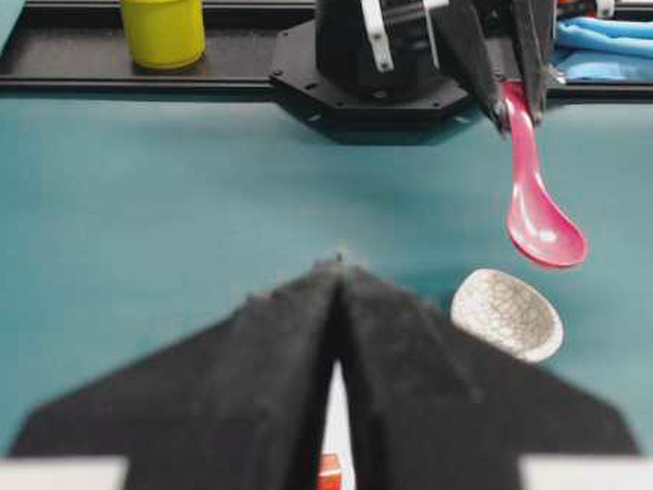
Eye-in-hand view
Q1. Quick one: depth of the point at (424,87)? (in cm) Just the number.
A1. 78.7

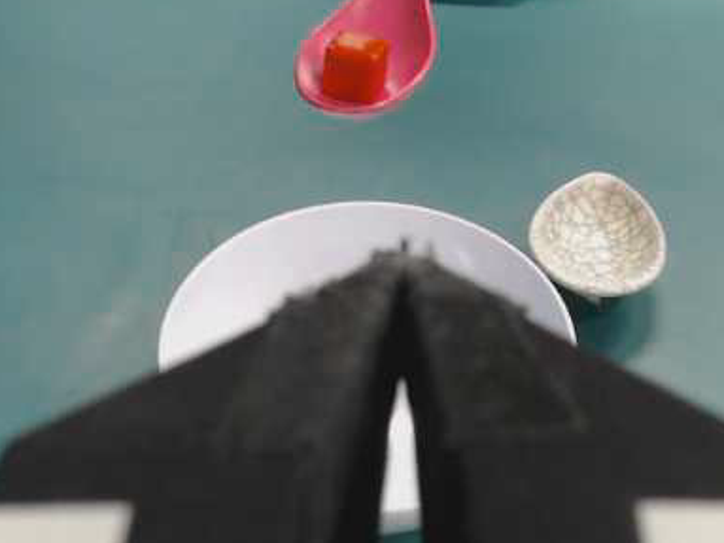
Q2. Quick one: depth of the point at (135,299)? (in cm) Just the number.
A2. 54.0

